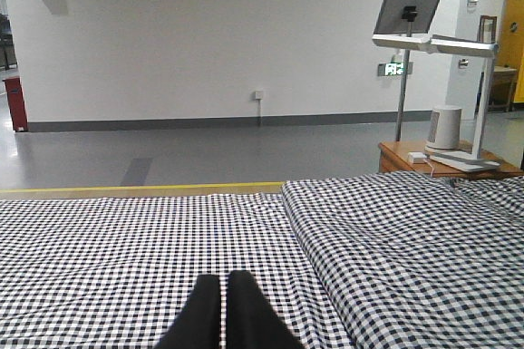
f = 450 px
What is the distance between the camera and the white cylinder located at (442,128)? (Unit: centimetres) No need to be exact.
183 centimetres

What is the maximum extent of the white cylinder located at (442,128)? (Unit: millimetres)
173 millimetres

